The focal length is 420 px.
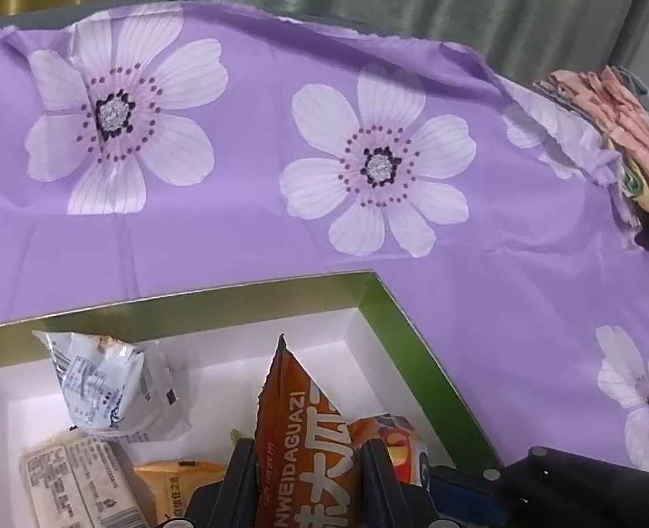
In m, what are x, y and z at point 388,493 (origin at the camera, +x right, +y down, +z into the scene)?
(0.015, 0.051, 0.084)

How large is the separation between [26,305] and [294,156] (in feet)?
1.000

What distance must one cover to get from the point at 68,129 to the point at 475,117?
464mm

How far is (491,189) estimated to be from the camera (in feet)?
1.647

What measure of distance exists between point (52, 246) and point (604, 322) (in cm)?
63.2

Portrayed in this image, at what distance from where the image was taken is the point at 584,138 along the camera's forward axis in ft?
1.742

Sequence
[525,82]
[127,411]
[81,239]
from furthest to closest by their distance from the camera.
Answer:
[525,82] → [81,239] → [127,411]

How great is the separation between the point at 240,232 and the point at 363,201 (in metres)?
0.149

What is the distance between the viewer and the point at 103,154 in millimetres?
378

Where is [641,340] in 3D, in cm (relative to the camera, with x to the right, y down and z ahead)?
(46.3, 8.5, 47.3)

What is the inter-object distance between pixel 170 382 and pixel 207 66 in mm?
331

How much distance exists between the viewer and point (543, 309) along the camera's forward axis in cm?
41.2

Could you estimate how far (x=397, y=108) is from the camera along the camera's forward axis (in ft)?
1.541

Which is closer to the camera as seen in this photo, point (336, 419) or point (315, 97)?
point (336, 419)

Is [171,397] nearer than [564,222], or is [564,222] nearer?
[171,397]

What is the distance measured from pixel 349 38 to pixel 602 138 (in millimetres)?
458

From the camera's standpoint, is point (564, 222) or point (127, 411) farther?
point (564, 222)

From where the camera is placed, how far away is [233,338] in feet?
0.843

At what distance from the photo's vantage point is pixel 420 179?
1.617ft

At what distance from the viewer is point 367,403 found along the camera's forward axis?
10.74 inches

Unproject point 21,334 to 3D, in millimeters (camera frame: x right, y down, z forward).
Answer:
(-161, 30, 177)

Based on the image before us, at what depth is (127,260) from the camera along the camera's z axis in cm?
32.5

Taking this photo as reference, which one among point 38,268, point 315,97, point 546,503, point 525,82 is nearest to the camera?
point 546,503
